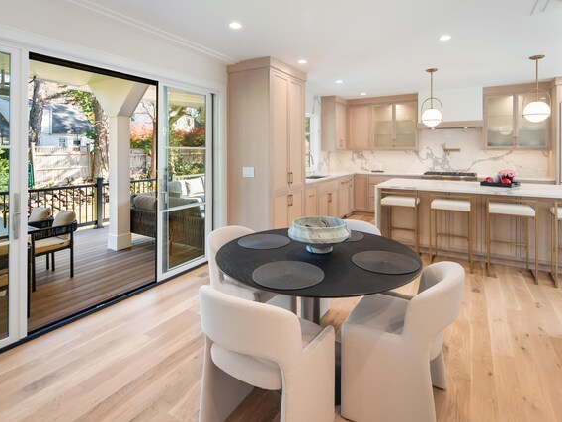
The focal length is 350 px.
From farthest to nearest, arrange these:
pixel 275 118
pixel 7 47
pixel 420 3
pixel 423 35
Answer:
pixel 275 118 > pixel 423 35 > pixel 420 3 > pixel 7 47

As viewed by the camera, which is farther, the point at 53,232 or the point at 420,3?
the point at 53,232

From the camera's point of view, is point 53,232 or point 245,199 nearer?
point 53,232

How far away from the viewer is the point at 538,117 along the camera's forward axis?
4141 mm

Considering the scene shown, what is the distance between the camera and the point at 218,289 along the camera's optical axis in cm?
220

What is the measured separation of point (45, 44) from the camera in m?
2.54

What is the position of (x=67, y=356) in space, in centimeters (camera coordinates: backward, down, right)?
(-237, 97, -143)

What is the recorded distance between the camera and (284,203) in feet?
14.9

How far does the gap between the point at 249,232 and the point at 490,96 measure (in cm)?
565

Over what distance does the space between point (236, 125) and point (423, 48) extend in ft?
7.68

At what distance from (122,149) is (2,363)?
10.8 ft

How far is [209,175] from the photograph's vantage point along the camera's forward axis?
4347 millimetres

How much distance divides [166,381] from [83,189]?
5645 mm

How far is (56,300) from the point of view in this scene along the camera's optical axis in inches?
127

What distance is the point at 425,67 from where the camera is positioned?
4818 mm

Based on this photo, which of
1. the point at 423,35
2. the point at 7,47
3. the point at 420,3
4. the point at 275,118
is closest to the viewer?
the point at 7,47

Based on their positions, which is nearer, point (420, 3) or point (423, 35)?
point (420, 3)

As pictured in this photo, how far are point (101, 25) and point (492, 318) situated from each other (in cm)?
404

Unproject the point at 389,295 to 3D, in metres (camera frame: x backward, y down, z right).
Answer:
(-2.10, 0.51, 0.65)

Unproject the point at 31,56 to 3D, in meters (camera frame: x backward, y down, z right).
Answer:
(-2.54, -1.10, -1.79)

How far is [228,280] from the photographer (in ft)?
7.55

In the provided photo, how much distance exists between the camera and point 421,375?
5.13 feet

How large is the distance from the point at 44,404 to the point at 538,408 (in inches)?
103
